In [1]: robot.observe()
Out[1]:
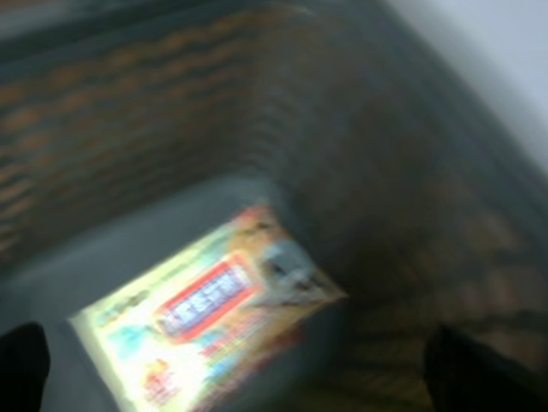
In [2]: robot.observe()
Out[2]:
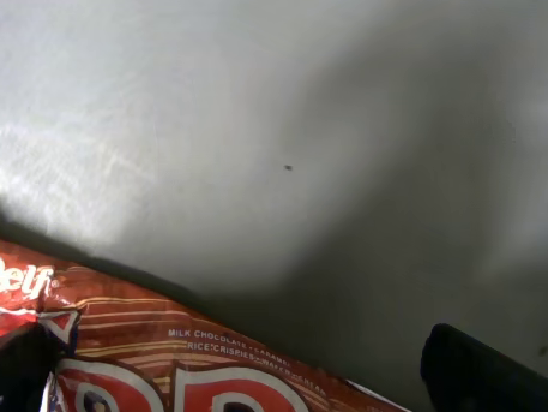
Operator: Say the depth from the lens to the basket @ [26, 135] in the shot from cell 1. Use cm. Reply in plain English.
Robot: Along the camera's viewing axis, the basket @ [26, 135] in the shot from cell 1 is 22.5 cm out.
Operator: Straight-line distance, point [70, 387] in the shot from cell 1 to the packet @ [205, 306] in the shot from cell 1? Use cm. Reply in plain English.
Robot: A straight line from point [70, 387] in the shot from cell 1 to the packet @ [205, 306] in the shot from cell 1 would be 14.0 cm long.
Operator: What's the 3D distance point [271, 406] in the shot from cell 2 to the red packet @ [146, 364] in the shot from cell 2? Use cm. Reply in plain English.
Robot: The vector from point [271, 406] in the shot from cell 2 to the red packet @ [146, 364] in the shot from cell 2 has a length of 3.2 cm.
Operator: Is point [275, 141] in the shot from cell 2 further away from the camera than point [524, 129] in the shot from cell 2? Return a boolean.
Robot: False
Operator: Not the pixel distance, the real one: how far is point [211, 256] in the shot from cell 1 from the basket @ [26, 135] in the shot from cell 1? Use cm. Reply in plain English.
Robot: In the real scene, point [211, 256] in the shot from cell 1 and the basket @ [26, 135] in the shot from cell 1 are separated by 19.9 cm, point to point.
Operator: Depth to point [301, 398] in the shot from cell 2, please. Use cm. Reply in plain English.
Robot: The estimated depth of point [301, 398] in the shot from cell 2 from the camera is 9.8 cm.
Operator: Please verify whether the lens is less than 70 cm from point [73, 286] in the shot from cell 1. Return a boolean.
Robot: True
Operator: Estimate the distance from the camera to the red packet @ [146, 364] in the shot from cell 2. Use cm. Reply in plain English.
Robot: The estimated depth of the red packet @ [146, 364] in the shot from cell 2 from the camera is 9.0 cm.
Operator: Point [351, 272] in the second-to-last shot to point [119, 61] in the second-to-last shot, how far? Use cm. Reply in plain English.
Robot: As the crow flies, point [351, 272] in the second-to-last shot to point [119, 61] in the second-to-last shot is 27.7 cm.
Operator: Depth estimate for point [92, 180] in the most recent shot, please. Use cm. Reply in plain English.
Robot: Measured from the camera, point [92, 180] in the most recent shot is 9.7 cm away.
